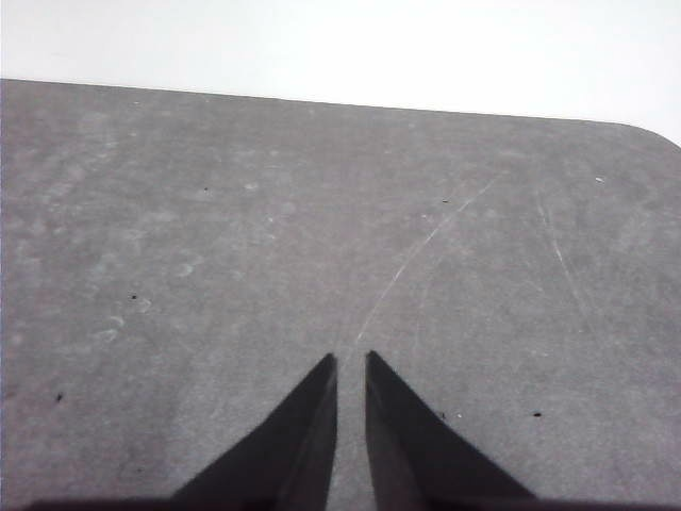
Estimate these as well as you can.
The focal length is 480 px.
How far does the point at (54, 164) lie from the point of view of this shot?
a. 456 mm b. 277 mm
a.
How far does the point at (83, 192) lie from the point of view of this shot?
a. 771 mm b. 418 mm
b.
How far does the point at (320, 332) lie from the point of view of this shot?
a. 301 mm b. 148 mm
a.
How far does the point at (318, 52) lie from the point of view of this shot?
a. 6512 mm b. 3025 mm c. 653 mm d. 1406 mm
c.
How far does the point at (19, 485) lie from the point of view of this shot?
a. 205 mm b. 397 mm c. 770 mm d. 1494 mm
a.
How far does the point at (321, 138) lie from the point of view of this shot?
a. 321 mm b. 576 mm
b.
